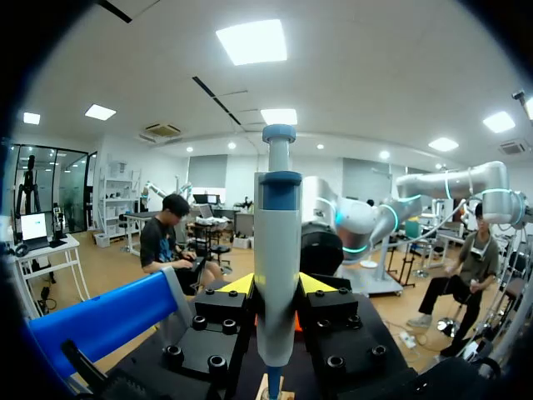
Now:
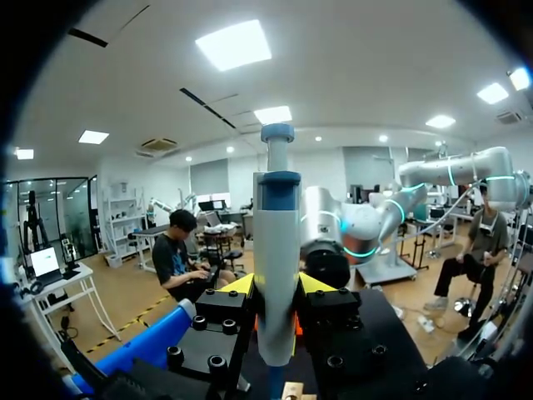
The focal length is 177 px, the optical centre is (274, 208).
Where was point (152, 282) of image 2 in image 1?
[136, 265]
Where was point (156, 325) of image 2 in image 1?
[132, 285]
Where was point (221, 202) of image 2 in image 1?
[215, 196]
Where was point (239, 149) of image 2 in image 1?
[240, 147]
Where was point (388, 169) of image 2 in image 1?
[385, 184]
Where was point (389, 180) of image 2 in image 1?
[385, 195]
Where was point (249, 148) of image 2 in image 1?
[250, 147]
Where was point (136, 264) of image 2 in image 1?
[123, 246]
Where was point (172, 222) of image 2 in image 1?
[165, 206]
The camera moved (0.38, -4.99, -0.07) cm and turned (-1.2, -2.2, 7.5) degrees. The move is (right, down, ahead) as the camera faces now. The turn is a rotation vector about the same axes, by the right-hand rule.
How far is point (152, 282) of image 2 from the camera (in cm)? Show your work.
Same point in image 1: (136, 265)
Lens distortion: too large to triangulate
Depth ~ 219.6 cm
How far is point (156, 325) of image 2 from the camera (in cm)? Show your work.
Same point in image 1: (132, 285)
Lens distortion: too large to triangulate
Depth ~ 17.7 cm
